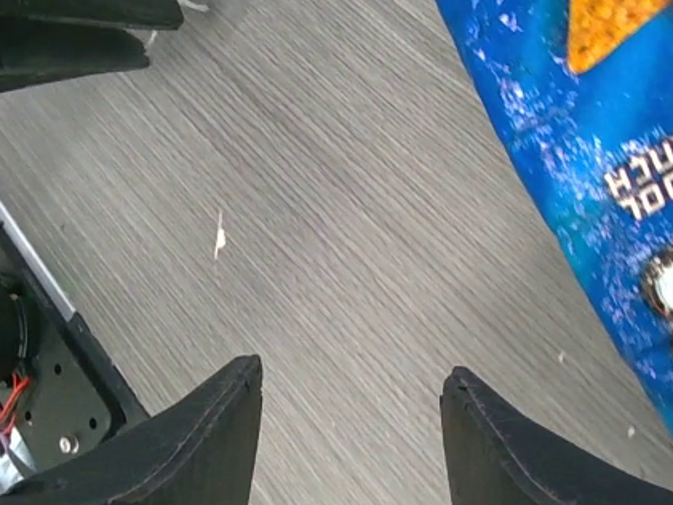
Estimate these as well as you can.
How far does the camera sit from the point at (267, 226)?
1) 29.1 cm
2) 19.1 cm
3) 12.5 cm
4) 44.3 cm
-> 1
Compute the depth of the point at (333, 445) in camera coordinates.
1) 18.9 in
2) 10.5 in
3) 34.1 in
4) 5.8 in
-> 2
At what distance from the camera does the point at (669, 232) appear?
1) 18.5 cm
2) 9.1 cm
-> 1
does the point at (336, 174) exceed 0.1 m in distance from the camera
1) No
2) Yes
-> 2
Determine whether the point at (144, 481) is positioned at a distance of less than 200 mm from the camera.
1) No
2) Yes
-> 2
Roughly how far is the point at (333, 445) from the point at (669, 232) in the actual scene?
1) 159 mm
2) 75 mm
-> 1
